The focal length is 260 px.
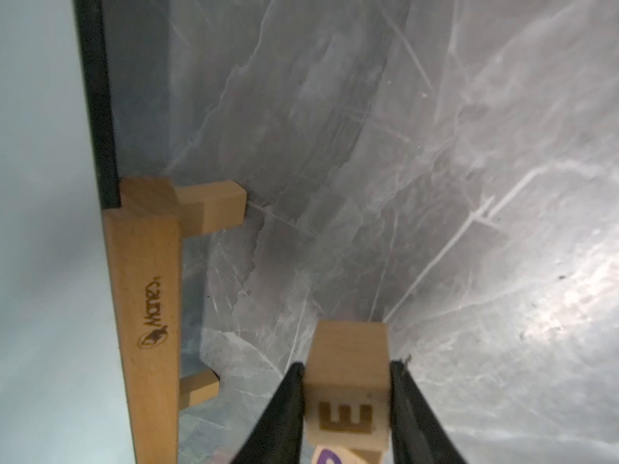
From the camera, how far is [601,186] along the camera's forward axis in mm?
66

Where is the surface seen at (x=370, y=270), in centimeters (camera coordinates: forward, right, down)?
(11.5, 2.8, 1.6)

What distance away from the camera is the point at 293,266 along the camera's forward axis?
0.139 m

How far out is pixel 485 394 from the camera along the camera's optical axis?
0.346 feet

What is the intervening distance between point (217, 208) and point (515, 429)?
0.159 m

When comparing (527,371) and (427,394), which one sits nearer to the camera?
(527,371)

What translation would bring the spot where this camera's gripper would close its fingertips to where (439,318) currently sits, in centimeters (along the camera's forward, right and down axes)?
(1.0, 4.4, -1.5)

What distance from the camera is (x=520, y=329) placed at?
90 millimetres

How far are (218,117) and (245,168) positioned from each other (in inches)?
1.03

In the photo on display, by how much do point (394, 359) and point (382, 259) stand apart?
0.163 ft

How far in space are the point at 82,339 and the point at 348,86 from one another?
0.138 meters

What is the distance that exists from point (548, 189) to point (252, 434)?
107 millimetres

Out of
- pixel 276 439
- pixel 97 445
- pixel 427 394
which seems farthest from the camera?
pixel 97 445

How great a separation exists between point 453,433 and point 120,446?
18.8cm

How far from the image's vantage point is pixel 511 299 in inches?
3.48

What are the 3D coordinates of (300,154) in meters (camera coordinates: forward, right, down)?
(0.115, -0.003, -0.032)

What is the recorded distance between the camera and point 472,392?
10.8 cm

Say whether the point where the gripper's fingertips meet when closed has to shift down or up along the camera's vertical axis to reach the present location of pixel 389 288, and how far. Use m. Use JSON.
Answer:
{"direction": "up", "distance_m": 0.025}

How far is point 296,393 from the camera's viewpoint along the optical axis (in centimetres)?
8.4

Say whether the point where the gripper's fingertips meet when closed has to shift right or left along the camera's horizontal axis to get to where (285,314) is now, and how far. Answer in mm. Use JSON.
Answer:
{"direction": "left", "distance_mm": 24}

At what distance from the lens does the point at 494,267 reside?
88 mm

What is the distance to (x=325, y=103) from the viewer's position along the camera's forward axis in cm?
10.2

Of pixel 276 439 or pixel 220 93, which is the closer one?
pixel 276 439

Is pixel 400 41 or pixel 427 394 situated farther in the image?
pixel 427 394

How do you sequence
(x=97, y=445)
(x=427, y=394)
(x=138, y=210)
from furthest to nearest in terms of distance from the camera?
(x=97, y=445), (x=427, y=394), (x=138, y=210)

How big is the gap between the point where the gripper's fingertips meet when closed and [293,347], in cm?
6.9

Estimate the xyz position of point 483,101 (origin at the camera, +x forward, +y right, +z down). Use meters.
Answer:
(0.075, 0.055, -0.038)
